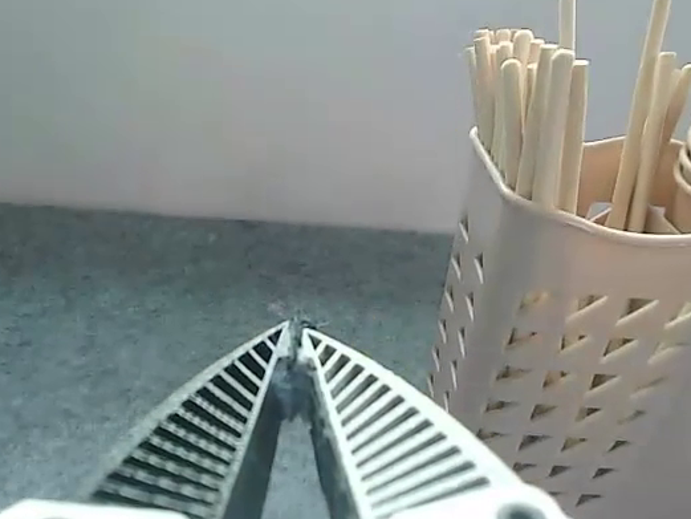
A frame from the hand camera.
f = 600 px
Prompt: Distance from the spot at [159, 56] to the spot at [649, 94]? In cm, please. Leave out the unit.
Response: 31.2

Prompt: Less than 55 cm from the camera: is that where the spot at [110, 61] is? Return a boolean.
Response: true

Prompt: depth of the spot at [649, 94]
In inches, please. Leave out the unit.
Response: 9.0

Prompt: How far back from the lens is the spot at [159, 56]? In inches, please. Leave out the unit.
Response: 16.1

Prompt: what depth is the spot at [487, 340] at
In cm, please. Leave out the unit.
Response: 20.3

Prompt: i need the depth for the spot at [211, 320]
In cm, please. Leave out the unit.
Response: 36.2

